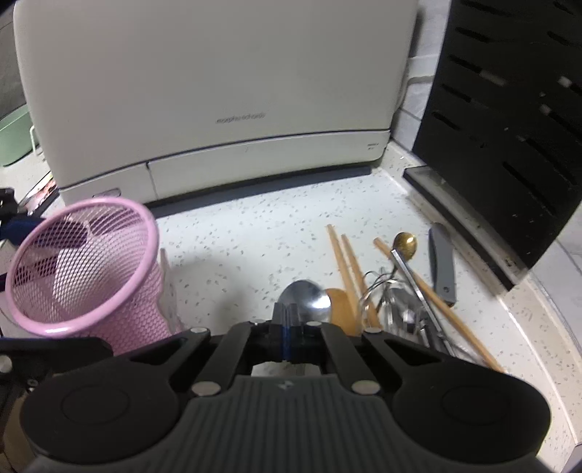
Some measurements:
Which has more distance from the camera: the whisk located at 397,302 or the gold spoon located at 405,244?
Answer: the gold spoon
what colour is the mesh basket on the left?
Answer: the mesh basket is pink.
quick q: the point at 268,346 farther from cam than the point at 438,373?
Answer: yes
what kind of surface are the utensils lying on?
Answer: they're on a white countertop with dark speckles.
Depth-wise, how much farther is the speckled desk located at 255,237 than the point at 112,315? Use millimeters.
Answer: 157 millimetres
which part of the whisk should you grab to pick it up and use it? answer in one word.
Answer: handle
